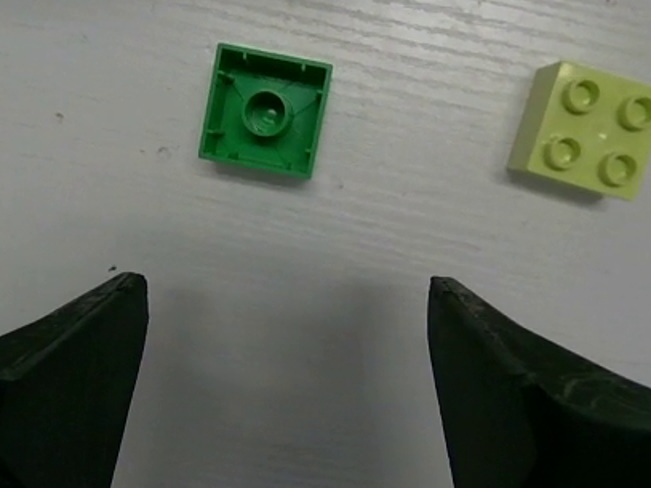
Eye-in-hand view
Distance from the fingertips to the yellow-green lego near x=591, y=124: 4 inches.
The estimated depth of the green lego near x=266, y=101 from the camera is 7 inches.
